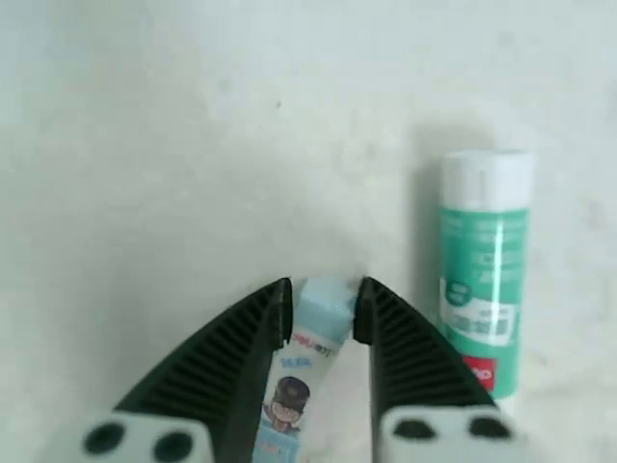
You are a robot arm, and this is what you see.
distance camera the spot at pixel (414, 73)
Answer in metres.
0.140 metres
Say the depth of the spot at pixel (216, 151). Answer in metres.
0.147 metres
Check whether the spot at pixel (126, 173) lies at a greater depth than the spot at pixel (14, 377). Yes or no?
no
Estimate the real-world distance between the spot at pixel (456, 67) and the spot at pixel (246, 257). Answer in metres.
0.094 metres
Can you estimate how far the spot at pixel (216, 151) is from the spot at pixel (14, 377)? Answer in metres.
0.130 metres
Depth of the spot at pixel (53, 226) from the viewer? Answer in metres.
0.159 metres
